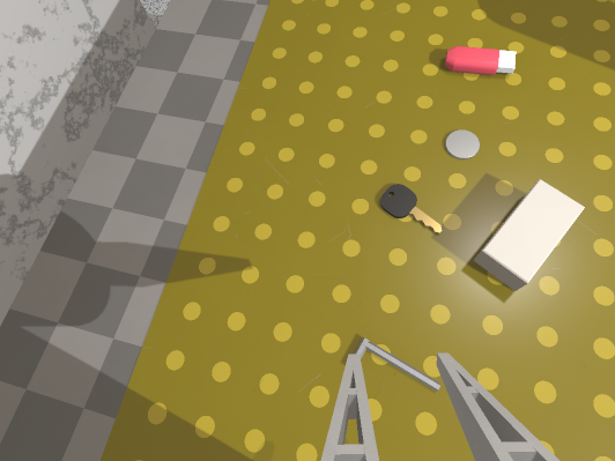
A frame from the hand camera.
- nearest pick (the plug at pixel [480, 60], the block at pixel [528, 235]): the block
- estimated depth of the spot at [302, 186]: 287 millimeters
- distance the block at pixel [528, 235] to the coin at pixel [462, 145]: 81 millimeters
- est. distance the plug at pixel [480, 60] to the spot at [555, 270]: 158 millimeters
- more distant of the coin at pixel [462, 145] / the hex key at pixel [397, 363]: the coin
